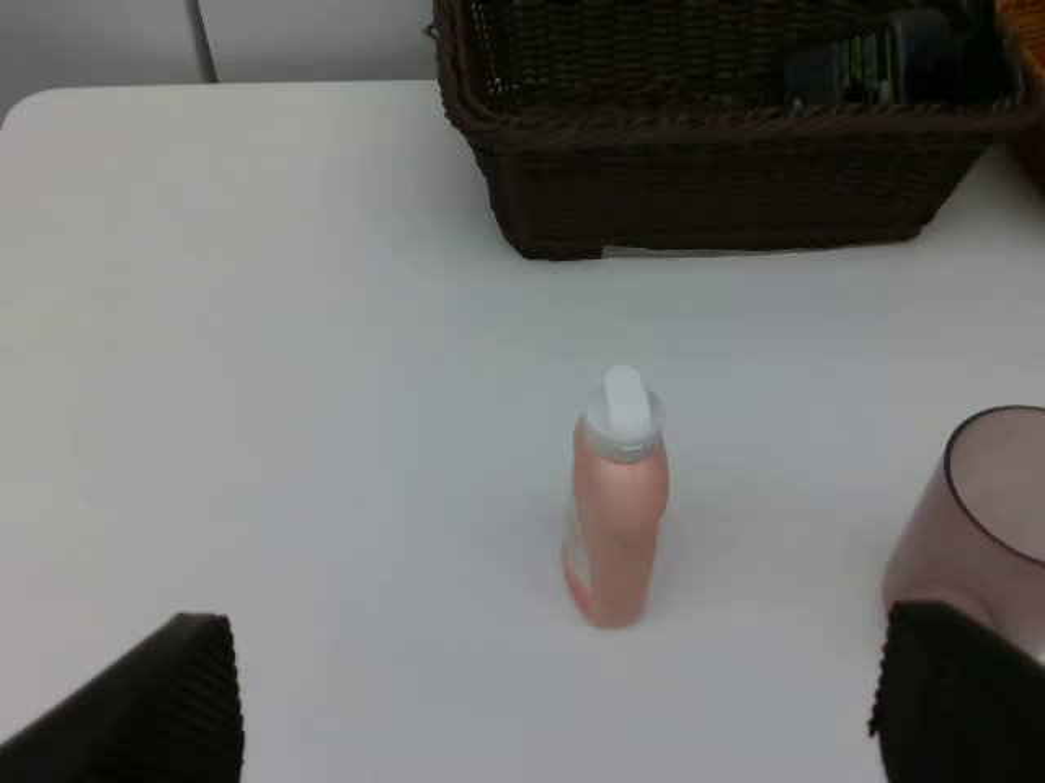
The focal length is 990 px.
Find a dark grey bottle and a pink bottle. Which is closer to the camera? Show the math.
Dark grey bottle: at (890, 56), depth ≈ 49.0 cm
Pink bottle: at (619, 522), depth ≈ 34.4 cm
Compare the depths: 34.4 < 49.0
Closer: pink bottle
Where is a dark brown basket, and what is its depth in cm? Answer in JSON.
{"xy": [719, 196], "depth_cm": 49.7}
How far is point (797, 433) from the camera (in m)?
0.469
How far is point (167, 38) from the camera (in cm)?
63.8
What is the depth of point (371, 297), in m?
0.517
